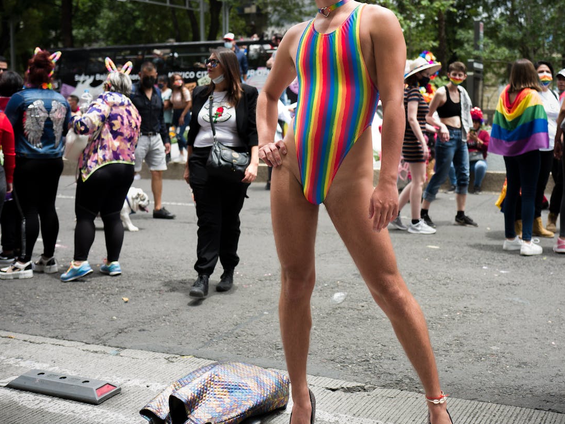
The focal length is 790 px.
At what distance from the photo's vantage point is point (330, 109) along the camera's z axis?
3.00 meters

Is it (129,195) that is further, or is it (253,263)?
(129,195)

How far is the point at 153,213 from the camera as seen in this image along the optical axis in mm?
10432

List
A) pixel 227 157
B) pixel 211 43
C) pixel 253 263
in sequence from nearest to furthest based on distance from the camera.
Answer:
1. pixel 227 157
2. pixel 253 263
3. pixel 211 43

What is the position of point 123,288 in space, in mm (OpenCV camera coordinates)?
(-1266, 614, 6425)

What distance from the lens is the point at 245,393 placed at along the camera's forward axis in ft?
11.5

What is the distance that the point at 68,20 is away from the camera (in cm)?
2626

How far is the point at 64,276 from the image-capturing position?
267 inches

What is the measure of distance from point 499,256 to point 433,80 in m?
12.9

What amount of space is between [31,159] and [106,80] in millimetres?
923

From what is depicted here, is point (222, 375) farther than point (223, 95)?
No

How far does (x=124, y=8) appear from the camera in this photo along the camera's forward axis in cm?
4033

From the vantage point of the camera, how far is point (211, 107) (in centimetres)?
618

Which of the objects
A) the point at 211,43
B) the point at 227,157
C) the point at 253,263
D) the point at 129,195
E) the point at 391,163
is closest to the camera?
the point at 391,163

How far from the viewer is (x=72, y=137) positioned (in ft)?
21.5

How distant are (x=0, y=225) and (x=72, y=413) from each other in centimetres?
521

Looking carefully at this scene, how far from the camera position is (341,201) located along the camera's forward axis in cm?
299

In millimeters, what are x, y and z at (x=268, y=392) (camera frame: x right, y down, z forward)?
(-61, 829, 3629)

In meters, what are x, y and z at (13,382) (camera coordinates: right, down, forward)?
(-1.38, 0.88, 4.18)

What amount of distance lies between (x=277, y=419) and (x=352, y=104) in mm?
1564

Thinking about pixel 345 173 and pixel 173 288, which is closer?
pixel 345 173

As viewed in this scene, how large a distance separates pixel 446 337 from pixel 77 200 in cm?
345

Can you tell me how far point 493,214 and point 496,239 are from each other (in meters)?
1.90
